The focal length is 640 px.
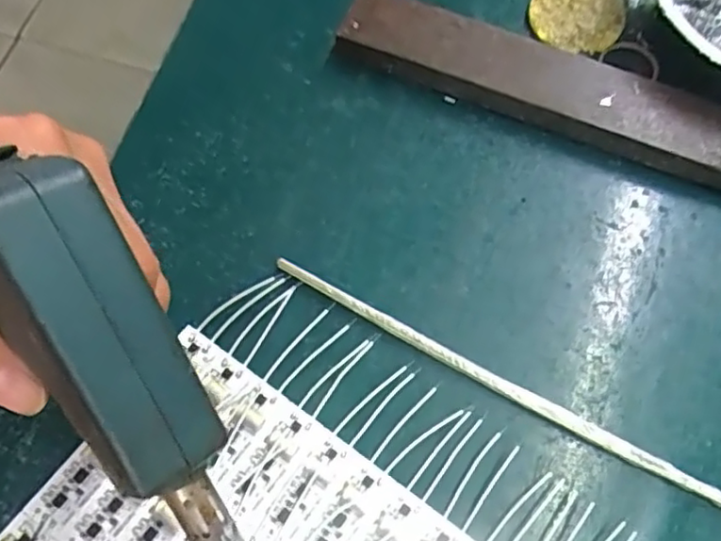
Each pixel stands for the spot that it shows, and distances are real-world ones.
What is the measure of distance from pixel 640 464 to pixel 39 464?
0.234m

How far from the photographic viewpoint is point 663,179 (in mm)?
280

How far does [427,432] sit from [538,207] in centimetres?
11.4

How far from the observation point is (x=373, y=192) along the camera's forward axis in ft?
0.960

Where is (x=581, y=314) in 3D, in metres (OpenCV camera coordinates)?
(0.094, 0.019, 0.262)

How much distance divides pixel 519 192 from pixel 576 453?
0.118 metres

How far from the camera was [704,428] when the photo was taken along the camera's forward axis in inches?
9.42

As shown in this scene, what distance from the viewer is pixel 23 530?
24.0 cm

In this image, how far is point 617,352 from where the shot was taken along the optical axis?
0.257 metres

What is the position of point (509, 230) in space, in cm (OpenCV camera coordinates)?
(6.7, -1.8, 28.1)

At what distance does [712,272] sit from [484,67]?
136mm

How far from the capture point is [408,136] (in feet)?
1.002

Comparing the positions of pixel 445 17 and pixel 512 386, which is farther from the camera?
pixel 445 17

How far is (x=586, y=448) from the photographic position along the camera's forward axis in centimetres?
24.1

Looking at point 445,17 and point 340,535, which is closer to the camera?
point 340,535

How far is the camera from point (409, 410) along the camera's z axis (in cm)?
24.8

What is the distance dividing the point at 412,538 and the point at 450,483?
0.025m

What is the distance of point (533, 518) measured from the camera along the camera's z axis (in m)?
0.233

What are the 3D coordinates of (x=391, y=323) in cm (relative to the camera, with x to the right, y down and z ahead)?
(1.3, 2.2, 26.2)

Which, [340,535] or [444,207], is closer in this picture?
[340,535]
